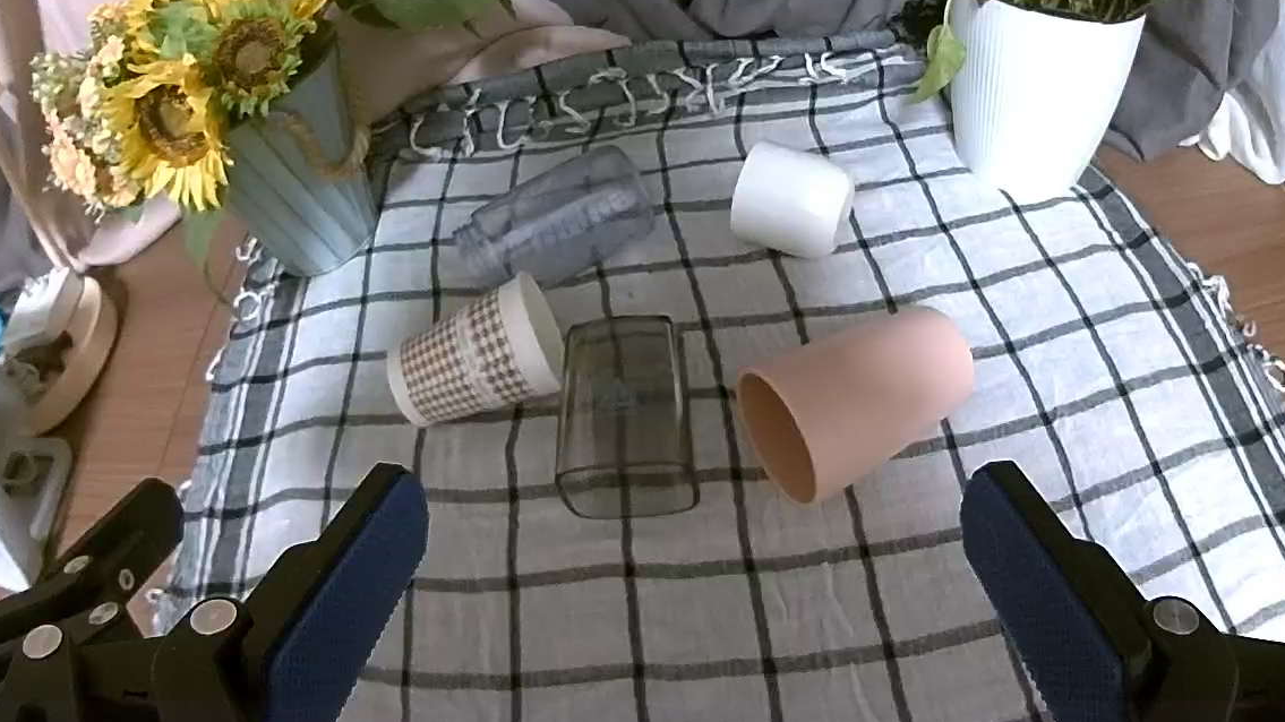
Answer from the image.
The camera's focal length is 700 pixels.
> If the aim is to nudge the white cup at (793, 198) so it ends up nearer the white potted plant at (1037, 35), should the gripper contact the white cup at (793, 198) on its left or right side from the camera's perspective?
Left
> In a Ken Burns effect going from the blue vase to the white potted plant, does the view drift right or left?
Right
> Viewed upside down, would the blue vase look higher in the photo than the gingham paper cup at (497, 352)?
No
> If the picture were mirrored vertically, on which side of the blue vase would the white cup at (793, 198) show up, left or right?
Right
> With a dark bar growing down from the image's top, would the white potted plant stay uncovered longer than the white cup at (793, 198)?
No
